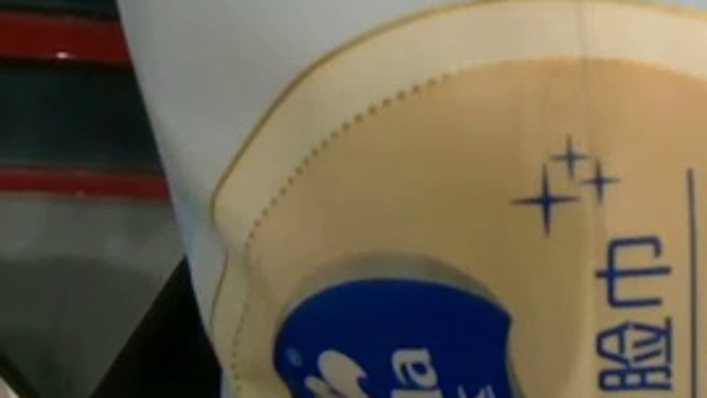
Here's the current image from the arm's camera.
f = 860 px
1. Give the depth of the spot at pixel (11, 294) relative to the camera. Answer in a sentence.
The scene depth at the spot at pixel (11, 294) is 108.9 centimeters.
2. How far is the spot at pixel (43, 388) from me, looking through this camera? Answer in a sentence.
Measured from the camera, the spot at pixel (43, 388) is 109.3 centimeters away.
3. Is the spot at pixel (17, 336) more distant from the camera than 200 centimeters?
no
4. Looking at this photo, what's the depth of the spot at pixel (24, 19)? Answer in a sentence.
The distance between the camera and the spot at pixel (24, 19) comes out to 68.6 centimeters.
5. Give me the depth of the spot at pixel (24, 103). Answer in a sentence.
The scene depth at the spot at pixel (24, 103) is 104.1 centimeters.
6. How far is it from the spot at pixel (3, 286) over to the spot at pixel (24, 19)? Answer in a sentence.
The distance separating the spot at pixel (3, 286) and the spot at pixel (24, 19) is roughly 49.5 centimeters.
